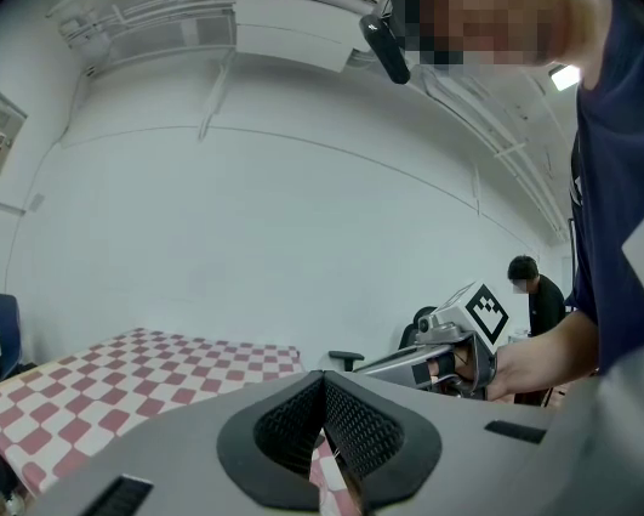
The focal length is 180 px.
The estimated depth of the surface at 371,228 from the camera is 123.6 centimetres.
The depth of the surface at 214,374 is 56.1 centimetres.
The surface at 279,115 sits 117.6 centimetres from the camera.
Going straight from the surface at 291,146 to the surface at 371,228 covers 78.9 centimetres.
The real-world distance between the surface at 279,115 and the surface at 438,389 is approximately 163.5 centimetres.
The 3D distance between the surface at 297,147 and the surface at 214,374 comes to 137.7 centimetres.
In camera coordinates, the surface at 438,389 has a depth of 15.5 centimetres.
